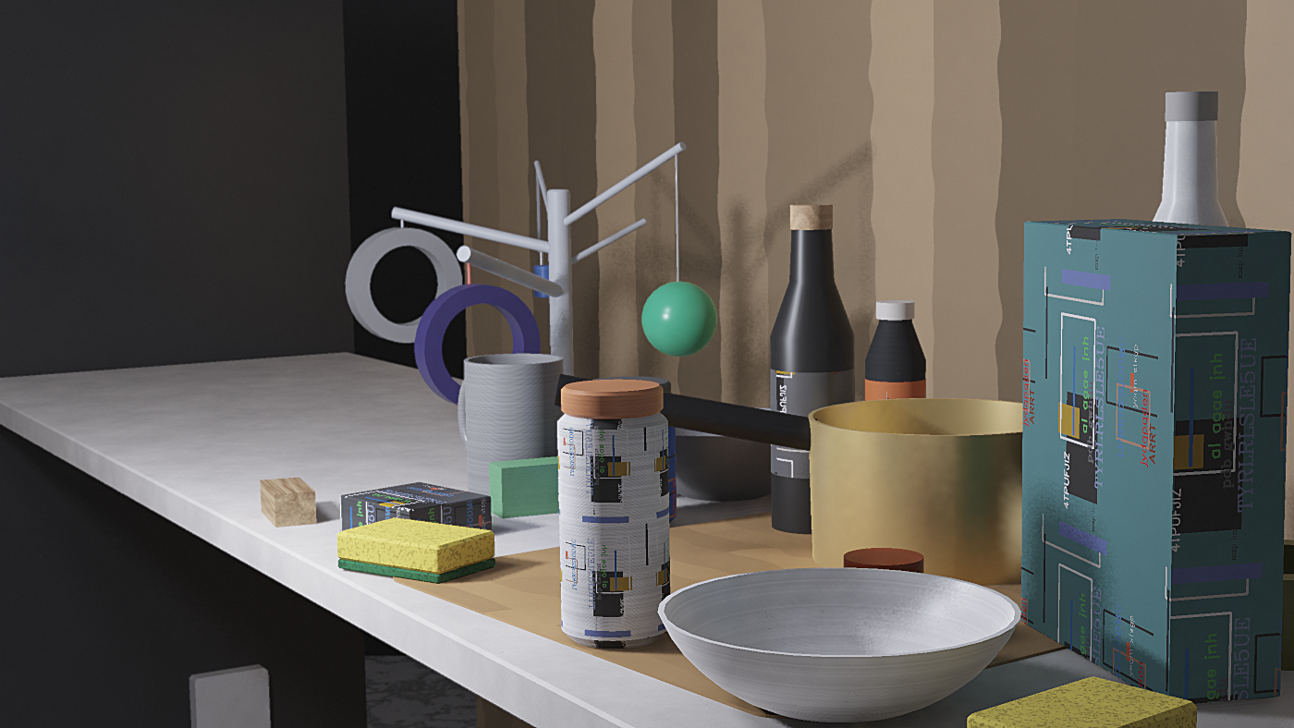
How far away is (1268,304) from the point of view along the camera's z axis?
0.899m

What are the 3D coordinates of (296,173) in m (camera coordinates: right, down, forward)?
(-0.468, -0.255, 2.503)

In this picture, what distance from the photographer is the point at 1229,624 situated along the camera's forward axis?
913mm

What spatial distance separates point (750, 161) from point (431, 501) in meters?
0.799

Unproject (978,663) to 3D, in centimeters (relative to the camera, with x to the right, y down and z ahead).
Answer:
(15.5, 14.0, 87.8)

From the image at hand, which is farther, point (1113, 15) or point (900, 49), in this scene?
point (900, 49)

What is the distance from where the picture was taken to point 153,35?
239.0 cm

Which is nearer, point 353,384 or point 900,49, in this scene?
point 900,49

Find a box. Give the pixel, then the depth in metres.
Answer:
[1157, 450], 0.910 metres

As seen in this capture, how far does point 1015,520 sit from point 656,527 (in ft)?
0.860

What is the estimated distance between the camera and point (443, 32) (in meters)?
4.153

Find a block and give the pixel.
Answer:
(287, 502)

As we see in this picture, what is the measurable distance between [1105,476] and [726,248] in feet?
3.714

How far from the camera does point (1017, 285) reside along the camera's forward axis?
166.6cm

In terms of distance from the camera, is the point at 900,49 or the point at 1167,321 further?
the point at 900,49

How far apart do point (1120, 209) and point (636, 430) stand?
686mm

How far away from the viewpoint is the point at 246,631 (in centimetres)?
252.7

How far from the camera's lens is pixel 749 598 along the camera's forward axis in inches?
39.38

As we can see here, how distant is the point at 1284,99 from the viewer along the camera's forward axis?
1.397 m
